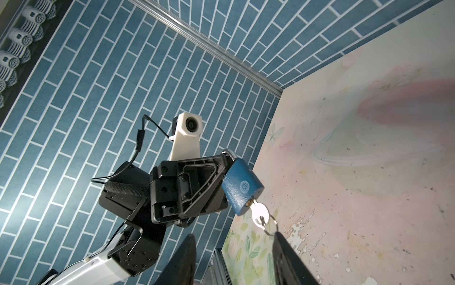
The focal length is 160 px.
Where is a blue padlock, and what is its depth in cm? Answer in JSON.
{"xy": [242, 186], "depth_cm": 13.9}
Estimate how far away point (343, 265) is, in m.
0.26
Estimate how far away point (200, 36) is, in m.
0.65
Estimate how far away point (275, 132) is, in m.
0.64
